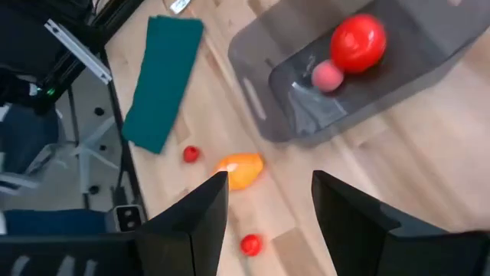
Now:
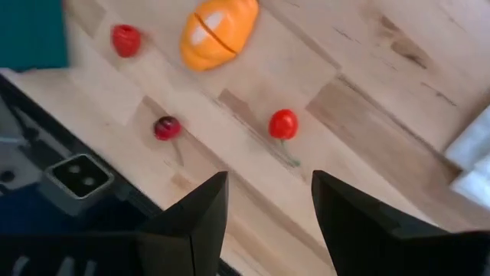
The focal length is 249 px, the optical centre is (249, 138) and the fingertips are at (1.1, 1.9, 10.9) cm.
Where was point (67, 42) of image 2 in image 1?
[165, 142]
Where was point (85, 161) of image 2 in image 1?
[135, 210]
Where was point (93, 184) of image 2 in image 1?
[132, 227]
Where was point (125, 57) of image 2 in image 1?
[186, 162]
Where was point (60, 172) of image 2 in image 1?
[120, 211]
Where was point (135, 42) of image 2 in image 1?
[194, 157]
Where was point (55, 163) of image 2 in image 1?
[121, 205]
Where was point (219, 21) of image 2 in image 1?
[233, 169]
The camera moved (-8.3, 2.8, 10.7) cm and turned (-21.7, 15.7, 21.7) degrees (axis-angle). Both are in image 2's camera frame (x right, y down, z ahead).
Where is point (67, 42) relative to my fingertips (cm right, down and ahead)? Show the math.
Match in image 1: (165, 142)
Lens distortion: small
Without the rotation = (165, 142) rotated by (21.7, -15.7, -21.7) degrees = (63, 92)
Parallax in y = 92 - 42 = 50 px
Pixels from centre = 92 - 138 = -46 px
Depth = (focal length × move down - pixels from centre × move ahead) / parallax = (249 × 2.8 - (-46) × 10.7) / 50 = (697.2 - (-492.2)) / 50 = 1189.4 / 50 = 23.8 cm
Right of the camera ≈ -17.7 cm
Down from the camera ≈ -9.3 cm
Offset = (right, down, depth) - fingertips = (-17.7, -9.3, 23.8) - (1.1, 1.9, 10.9) = (-18.8, -11.2, 12.9) cm
Between the fingers? no
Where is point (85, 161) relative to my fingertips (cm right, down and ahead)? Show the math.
Match in image 1: (135, 210)
Lens distortion: small, but the point shifts too little to triangulate reliably
Estimated depth ≈ 24.8 cm
Right of the camera ≈ -16.6 cm
Down from the camera ≈ 2.3 cm
Offset = (right, down, depth) - fingertips = (-16.6, 2.3, 24.8) - (1.1, 1.9, 10.9) = (-17.7, 0.4, 13.9) cm
Between the fingers? no
